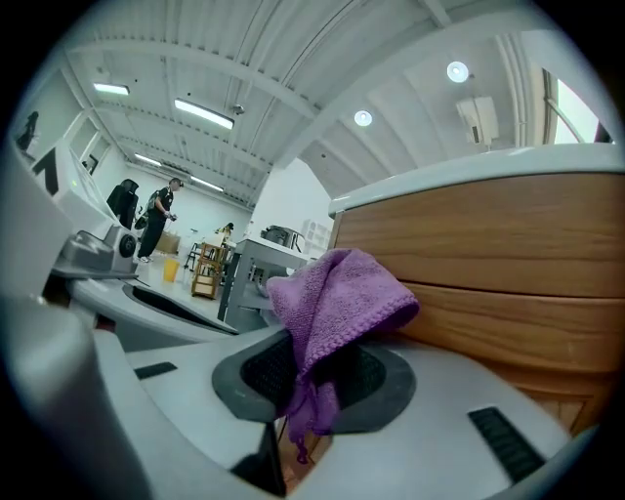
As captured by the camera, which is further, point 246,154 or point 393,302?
point 246,154

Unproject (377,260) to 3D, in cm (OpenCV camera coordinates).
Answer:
(5.2, 0.7, 11.8)

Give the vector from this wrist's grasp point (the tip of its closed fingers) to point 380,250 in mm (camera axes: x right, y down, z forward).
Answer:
(61, -54, 11)

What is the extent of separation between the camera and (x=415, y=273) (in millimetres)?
89

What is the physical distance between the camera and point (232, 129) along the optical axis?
2.177 metres

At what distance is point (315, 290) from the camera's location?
9.3 cm

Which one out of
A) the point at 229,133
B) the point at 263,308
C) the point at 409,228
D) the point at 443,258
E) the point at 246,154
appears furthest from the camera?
the point at 246,154

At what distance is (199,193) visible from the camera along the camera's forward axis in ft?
13.909

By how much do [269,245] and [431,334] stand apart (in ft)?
2.633

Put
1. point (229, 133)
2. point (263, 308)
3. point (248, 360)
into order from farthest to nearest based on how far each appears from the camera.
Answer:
point (229, 133) → point (263, 308) → point (248, 360)

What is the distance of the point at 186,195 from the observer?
3981 mm

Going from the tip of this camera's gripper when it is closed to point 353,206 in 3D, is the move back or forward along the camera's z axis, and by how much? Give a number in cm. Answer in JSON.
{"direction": "forward", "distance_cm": 5.5}

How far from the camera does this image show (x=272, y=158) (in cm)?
300.1

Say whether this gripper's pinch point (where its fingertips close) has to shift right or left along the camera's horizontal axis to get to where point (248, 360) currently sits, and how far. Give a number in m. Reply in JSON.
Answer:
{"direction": "left", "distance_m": 0.023}

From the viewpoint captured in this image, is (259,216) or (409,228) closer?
(409,228)

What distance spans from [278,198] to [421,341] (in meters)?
3.514

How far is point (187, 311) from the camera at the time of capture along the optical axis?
77mm

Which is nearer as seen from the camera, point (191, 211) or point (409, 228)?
point (409, 228)

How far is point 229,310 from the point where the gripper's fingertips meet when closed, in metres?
0.779

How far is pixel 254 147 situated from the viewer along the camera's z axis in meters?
2.708

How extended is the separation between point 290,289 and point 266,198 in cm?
327.1

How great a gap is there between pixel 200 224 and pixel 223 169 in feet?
6.636

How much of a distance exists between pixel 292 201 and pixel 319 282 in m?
3.688

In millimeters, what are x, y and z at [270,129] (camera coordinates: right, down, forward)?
(-813, -2241, 2172)

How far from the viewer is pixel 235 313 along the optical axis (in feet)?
2.309

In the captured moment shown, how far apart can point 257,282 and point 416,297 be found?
46.84 inches

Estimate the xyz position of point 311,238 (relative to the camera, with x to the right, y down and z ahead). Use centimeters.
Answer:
(-12.5, -36.5, 398.7)
